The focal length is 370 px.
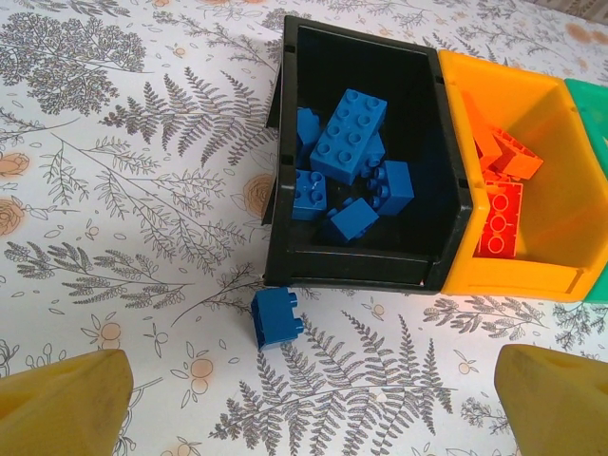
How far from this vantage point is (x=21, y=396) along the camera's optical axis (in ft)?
0.23

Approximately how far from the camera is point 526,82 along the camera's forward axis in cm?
29.9

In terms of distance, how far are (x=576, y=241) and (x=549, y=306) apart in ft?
0.20

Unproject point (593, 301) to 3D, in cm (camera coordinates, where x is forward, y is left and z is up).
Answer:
(27.7, -21.7, -5.5)

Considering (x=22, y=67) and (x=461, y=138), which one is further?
(x=22, y=67)

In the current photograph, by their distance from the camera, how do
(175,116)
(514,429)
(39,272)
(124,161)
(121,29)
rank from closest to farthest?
1. (514,429)
2. (39,272)
3. (124,161)
4. (175,116)
5. (121,29)

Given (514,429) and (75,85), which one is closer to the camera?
(514,429)

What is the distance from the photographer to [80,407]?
75 millimetres

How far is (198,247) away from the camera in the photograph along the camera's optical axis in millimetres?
253

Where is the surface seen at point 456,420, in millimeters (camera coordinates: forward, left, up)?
(245, -100, -128)

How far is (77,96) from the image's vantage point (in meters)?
0.28

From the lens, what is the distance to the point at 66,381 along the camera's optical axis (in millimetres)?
73

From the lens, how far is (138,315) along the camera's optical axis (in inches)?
8.88

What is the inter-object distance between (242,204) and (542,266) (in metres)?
0.22

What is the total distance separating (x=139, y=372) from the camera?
8.38 inches

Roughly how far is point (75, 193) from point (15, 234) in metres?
0.04

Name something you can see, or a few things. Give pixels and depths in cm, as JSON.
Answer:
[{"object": "black bin", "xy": [280, 190], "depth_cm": 19.8}, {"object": "orange-yellow bin", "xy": [570, 237], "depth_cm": 28.0}]

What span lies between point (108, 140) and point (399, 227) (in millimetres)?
229
